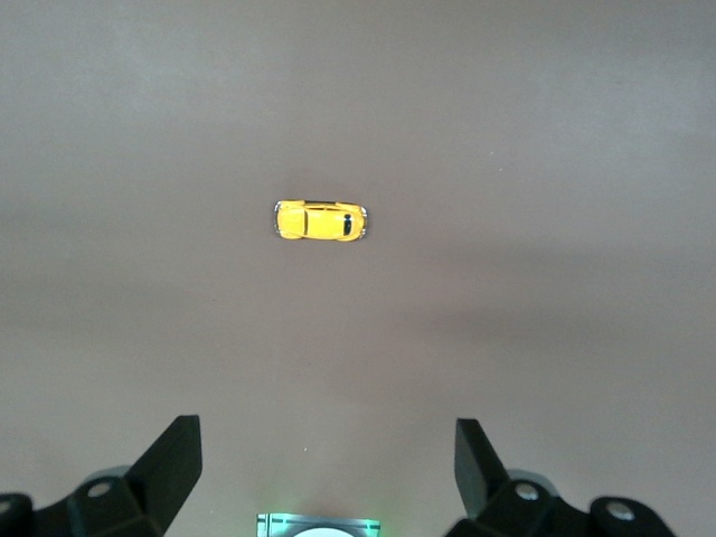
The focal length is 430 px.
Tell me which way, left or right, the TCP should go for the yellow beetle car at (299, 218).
left
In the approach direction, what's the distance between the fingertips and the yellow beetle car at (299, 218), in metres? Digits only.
0.362
